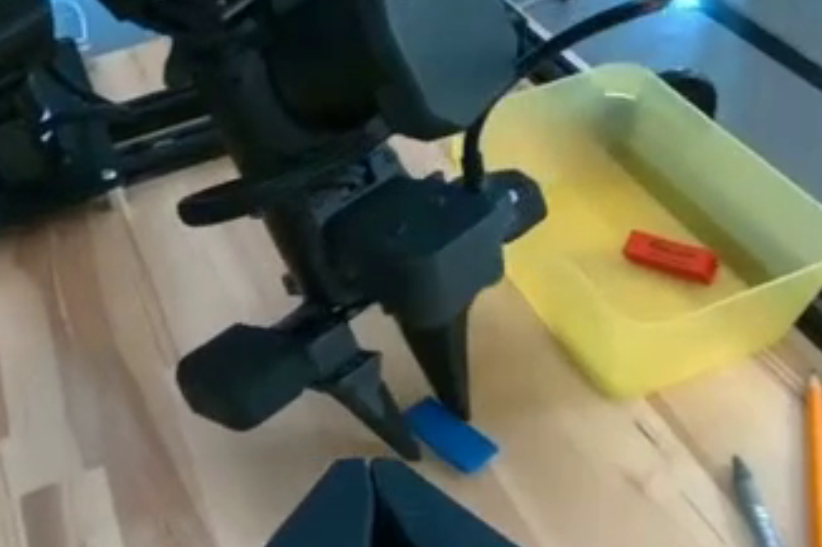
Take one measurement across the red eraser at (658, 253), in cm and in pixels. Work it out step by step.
Actual span ≈ 5.1 cm
Endpoints: (624, 245), (716, 269)
Apparent span = sqrt((716 - 624)^2 + (269 - 245)^2) = 95 px
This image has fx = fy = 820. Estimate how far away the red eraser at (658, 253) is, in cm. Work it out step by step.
Depth = focal length * actual span / apparent span = 820 * 5.1 / 95 = 44.0 cm
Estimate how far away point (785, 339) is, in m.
0.429
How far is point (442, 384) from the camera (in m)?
0.394
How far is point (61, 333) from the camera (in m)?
0.490
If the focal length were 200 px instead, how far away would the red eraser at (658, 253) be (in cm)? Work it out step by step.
Depth = focal length * actual span / apparent span = 200 * 5.1 / 95 = 10.7 cm
